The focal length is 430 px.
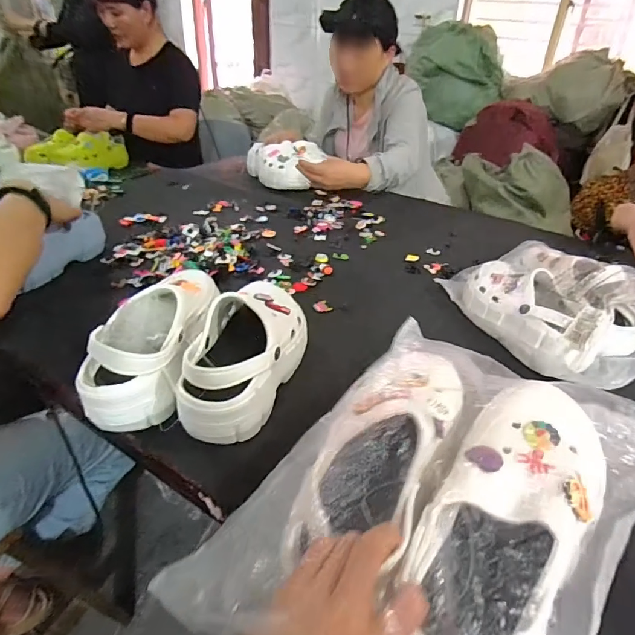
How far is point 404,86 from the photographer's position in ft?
3.829

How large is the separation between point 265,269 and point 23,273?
1.188ft

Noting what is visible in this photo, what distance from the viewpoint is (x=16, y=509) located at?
641 mm

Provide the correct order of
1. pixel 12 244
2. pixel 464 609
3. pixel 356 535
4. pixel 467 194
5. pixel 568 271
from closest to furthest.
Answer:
pixel 464 609, pixel 356 535, pixel 12 244, pixel 568 271, pixel 467 194

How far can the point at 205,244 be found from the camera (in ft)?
2.772

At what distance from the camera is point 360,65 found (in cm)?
113.0

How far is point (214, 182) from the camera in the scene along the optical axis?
1.203 meters

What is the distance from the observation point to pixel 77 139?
1448 millimetres

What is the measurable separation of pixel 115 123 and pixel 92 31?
0.313 m

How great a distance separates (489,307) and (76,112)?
1.465 m

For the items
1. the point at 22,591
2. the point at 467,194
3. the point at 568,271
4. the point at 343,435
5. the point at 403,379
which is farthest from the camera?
the point at 467,194

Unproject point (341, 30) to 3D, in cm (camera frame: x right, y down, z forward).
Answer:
(6.2, -72.6, 109.1)

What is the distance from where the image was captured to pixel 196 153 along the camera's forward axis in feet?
5.942

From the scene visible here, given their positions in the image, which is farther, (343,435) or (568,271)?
(568,271)

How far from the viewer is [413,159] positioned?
3.674 feet

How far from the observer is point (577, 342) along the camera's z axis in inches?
20.59

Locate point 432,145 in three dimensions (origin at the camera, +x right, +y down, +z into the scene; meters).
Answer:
(0.712, -1.050, 2.599)

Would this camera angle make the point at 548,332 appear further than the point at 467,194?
No

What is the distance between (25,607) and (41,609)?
0.116ft

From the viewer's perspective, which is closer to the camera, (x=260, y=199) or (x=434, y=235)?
(x=434, y=235)

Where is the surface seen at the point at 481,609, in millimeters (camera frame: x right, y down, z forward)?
(97, 172, 245)

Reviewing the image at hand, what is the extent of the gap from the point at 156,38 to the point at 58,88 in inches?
42.82

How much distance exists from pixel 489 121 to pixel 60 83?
2273mm
